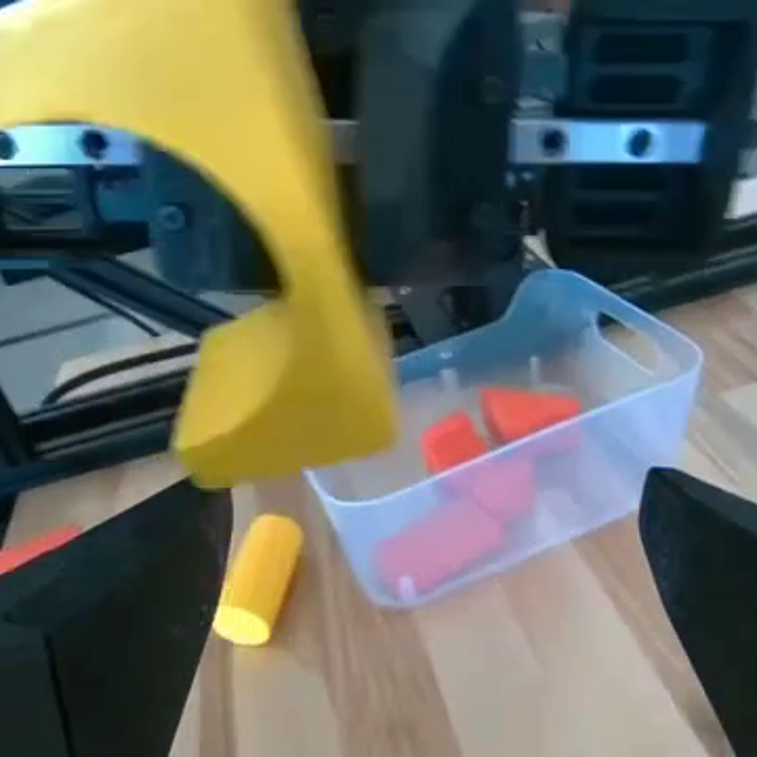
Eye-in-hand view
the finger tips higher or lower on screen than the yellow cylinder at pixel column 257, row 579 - higher
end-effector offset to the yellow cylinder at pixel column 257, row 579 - left: 7 cm / down: 15 cm / forward: 18 cm
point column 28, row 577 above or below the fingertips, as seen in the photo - below
